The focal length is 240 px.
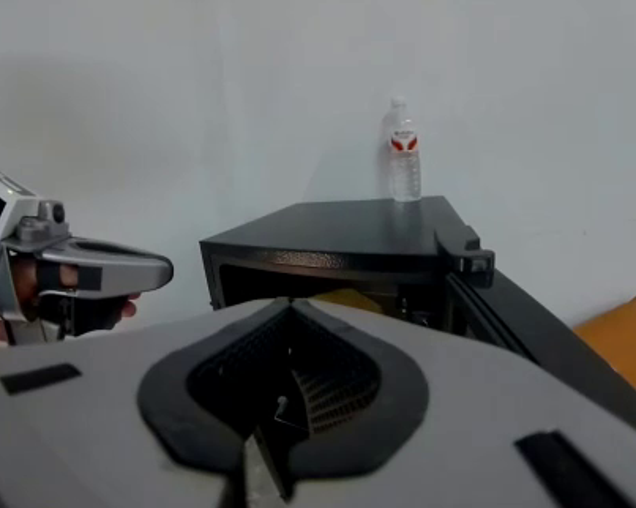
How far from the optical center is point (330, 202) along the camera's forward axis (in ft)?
1.968

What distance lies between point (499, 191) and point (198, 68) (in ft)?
3.126

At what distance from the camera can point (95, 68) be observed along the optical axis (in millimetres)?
317

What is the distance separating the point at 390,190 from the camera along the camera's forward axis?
55.7cm

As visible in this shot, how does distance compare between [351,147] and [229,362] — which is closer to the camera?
[229,362]

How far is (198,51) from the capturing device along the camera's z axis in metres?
0.549

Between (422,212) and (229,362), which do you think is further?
(422,212)

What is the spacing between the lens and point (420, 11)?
34.1cm

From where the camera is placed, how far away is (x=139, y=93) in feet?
1.454

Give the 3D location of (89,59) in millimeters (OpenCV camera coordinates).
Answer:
(-563, -432, 293)

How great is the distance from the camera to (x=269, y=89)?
21.68 inches

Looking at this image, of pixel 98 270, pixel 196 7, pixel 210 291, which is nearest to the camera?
pixel 98 270

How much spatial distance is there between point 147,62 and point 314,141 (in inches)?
21.82

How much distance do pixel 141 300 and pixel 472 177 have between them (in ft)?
2.874

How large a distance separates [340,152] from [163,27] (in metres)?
0.698

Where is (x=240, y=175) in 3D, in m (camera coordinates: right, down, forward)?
(-0.241, -0.235, 0.683)

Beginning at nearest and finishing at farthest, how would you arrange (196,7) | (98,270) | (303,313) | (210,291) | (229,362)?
(229,362), (303,313), (98,270), (210,291), (196,7)

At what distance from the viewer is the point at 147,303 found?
58.4 cm

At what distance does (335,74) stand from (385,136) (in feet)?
0.671

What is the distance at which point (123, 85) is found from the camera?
0.398 metres

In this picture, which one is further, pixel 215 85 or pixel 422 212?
pixel 215 85

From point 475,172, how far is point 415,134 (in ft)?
0.535

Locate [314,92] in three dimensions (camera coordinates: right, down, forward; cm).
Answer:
(-0.2, -41.0, 51.6)
